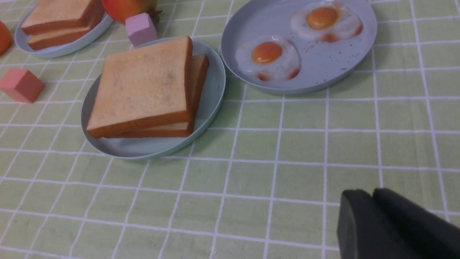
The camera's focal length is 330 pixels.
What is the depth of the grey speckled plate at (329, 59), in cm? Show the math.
True size ≈ 17.9 cm
Edge pixels: (221, 47), (371, 47)
Size in pixels = 371 - 221 = 150 px
Depth = focal length * true size / size in pixels = 330 * 17.9 / 150 = 39.4 cm
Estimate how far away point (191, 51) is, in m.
0.40
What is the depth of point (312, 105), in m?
0.36
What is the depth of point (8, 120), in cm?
46.9
